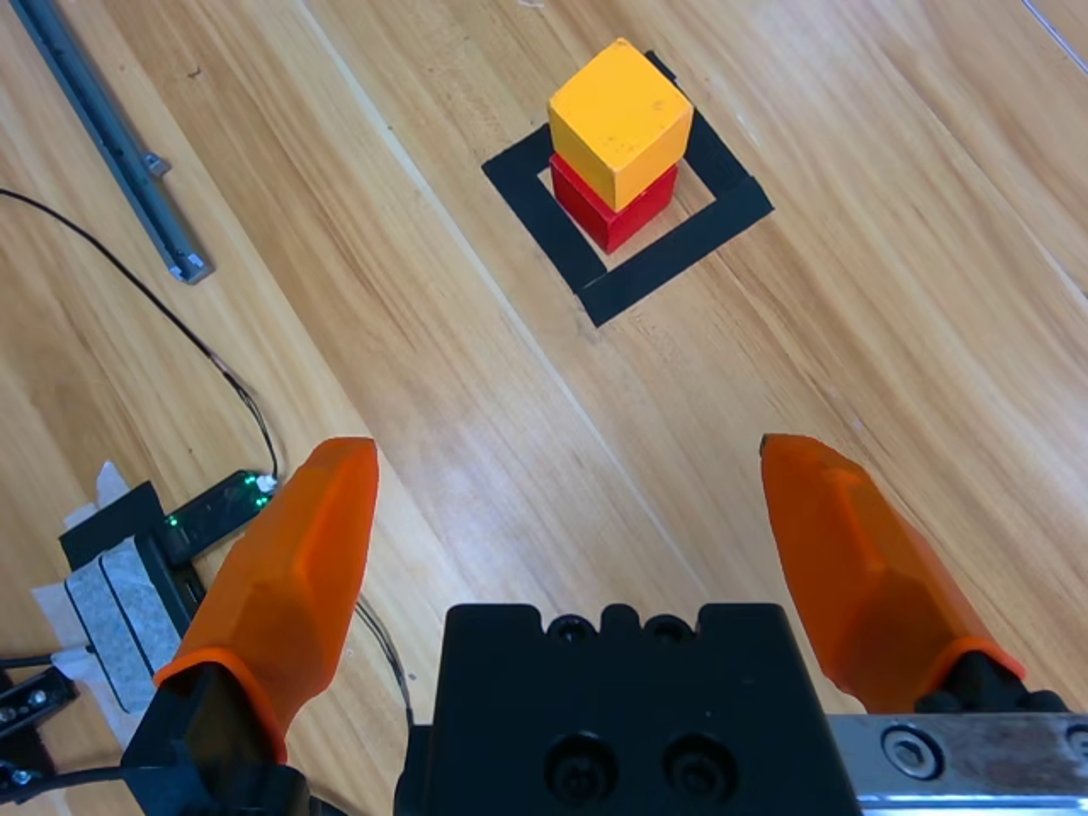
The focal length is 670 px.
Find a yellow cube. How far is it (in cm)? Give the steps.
Position in the image: (621, 119)
Opposite edges: (575, 77), (666, 171)
Size in pixels = √((666 - 575)² + (171 - 77)²) = 131 px
Real size ≈ 5.2 cm
Distance = focal length · real size / size in pixels = 670 · 5.2 / 131 = 26.6 cm
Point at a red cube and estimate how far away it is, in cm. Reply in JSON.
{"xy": [609, 228], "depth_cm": 29.2}
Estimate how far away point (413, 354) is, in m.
0.33
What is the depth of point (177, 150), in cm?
35.0
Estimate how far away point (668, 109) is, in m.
0.24
